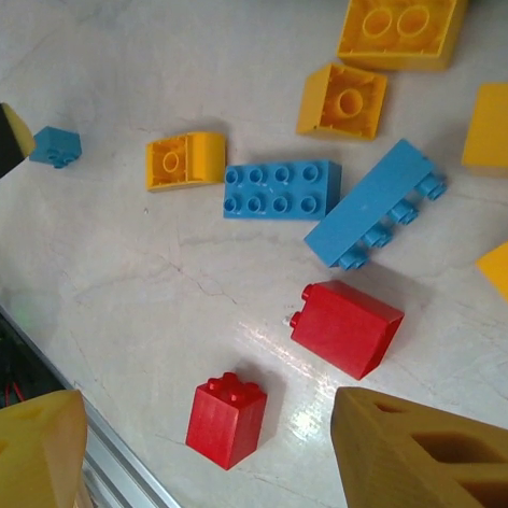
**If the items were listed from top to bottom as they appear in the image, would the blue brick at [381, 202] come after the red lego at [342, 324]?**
no

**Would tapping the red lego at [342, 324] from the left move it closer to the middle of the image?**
no

